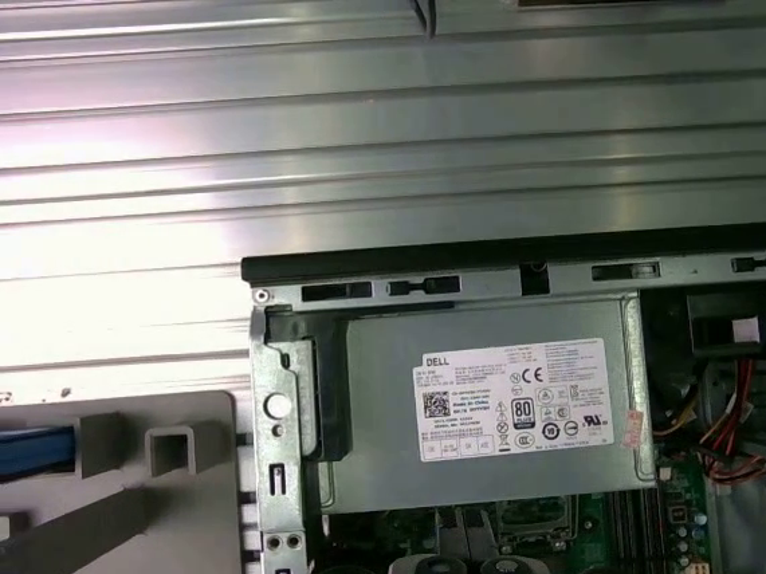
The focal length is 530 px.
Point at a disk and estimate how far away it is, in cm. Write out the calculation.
Pixel: (30, 455)
Opposite edges: (35, 428), (39, 473)
Size in pixels = sqrt((39 - 35)^2 + (473 - 428)^2) = 45 px
Actual size ≈ 2.6 cm
Distance from the camera = focal length * actual size / size in pixels = 530 * 2.6 / 45 = 30.6 cm
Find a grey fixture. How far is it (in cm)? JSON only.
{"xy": [203, 538], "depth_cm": 35.5}
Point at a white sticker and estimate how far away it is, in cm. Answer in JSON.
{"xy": [517, 400], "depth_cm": 21.1}
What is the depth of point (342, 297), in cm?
20.4
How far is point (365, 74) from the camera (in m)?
0.380
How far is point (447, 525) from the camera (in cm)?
14.8
